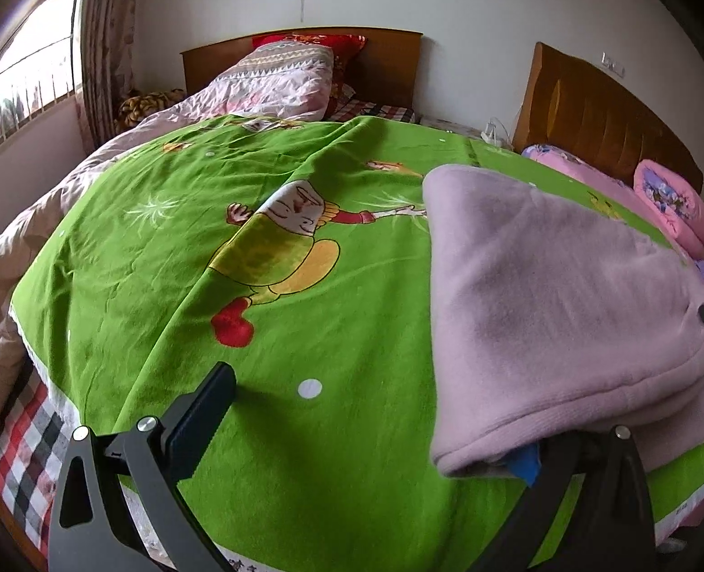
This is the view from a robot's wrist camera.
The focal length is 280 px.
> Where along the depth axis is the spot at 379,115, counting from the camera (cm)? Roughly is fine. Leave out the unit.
107
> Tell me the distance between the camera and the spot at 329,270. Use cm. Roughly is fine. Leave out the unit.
16
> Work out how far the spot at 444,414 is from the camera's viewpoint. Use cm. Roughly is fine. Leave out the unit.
9
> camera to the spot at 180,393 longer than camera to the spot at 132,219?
no
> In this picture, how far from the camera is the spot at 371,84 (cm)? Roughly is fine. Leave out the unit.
118
